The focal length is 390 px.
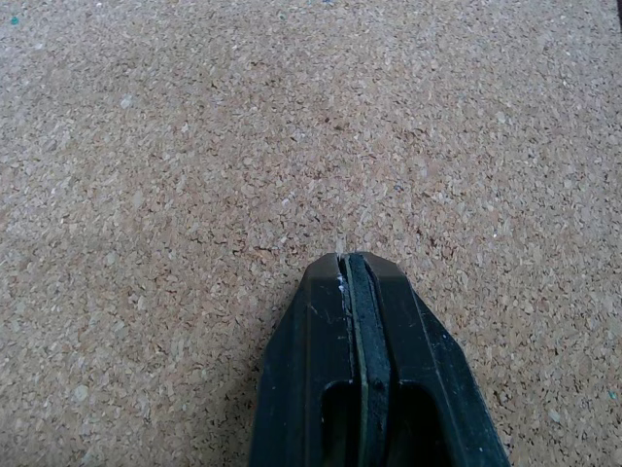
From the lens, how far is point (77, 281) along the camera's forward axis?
0.10 metres

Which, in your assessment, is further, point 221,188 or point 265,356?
point 221,188

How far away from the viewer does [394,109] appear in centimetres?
12.7

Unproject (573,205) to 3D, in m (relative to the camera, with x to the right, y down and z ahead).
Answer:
(0.079, -0.009, 0.113)

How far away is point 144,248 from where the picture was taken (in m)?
0.11

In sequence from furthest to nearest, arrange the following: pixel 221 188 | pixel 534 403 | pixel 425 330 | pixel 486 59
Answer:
pixel 486 59
pixel 221 188
pixel 534 403
pixel 425 330

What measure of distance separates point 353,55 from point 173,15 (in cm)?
7.0

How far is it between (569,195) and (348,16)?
100 millimetres

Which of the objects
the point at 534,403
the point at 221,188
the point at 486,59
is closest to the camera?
the point at 534,403

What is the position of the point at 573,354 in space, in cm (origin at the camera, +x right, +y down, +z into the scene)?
(6.7, 3.1, 9.6)

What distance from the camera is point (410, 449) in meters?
0.06

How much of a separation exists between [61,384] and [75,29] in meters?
0.13

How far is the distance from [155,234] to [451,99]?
0.10 m

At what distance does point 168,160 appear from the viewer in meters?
0.12

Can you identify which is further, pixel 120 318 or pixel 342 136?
pixel 342 136

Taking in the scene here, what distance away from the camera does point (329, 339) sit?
0.06 meters

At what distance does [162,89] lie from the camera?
130 millimetres

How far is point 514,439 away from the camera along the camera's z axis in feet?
0.29

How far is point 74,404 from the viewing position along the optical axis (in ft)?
0.30

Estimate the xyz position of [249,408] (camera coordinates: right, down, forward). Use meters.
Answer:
(-0.015, 0.041, 0.091)

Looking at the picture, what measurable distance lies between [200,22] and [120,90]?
4.1cm

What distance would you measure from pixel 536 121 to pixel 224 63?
0.354ft

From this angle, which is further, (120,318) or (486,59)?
(486,59)
